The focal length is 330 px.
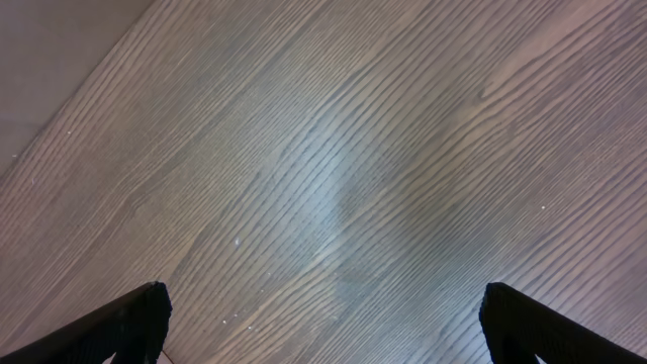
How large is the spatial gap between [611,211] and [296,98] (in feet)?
1.235

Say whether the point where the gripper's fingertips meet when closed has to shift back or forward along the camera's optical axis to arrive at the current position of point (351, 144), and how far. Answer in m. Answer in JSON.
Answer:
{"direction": "forward", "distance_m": 0.297}

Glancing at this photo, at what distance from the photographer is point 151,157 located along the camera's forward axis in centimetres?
42.5

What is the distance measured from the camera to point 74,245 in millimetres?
441

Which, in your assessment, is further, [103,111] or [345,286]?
[103,111]

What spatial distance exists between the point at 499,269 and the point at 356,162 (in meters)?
0.206

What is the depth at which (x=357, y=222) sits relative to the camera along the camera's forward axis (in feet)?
1.290

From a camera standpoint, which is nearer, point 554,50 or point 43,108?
point 554,50

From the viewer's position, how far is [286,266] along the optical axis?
0.405 meters

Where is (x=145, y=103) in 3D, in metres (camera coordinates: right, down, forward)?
(-0.228, -0.100, 0.424)

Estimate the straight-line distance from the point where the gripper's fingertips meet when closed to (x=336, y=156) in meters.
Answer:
0.307

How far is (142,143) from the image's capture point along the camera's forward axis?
42.6 cm

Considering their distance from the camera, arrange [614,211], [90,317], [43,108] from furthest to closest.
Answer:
[43,108], [614,211], [90,317]

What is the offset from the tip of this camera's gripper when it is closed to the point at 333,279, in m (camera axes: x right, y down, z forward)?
(0.015, 0.085, 0.304)

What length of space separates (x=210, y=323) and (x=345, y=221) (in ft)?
0.715

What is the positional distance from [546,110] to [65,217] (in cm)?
61.9

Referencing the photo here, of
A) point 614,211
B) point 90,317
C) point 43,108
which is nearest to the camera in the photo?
point 90,317

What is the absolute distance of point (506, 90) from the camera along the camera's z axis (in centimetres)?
36.9

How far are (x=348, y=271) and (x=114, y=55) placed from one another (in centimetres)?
41.1

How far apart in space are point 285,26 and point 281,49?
0.027 meters

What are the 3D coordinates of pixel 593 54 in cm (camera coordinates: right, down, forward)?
(30.0, -13.9, 35.7)

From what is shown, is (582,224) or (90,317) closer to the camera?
(90,317)

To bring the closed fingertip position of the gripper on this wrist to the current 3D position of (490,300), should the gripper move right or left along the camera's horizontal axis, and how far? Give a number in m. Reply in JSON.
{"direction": "right", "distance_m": 0.047}

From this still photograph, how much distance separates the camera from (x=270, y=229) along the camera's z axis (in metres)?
0.407

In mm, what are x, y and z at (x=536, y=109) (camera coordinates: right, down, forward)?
(243, -80, 366)

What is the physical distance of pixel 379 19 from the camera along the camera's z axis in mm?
385

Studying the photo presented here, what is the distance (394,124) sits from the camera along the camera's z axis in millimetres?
385
